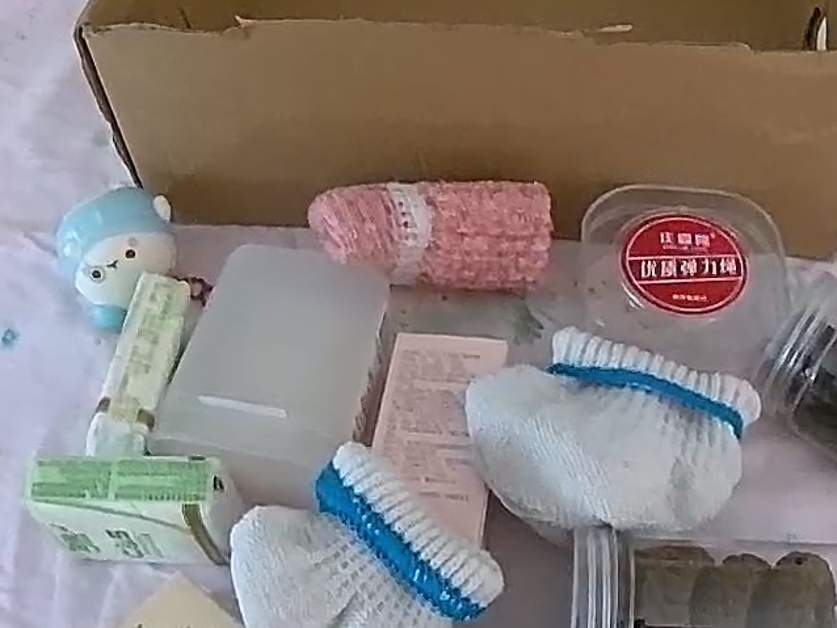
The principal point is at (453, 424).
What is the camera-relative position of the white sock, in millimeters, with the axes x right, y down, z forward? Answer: (-21, 52, 263)
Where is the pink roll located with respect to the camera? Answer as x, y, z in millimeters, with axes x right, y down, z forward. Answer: (-1, -64, 323)
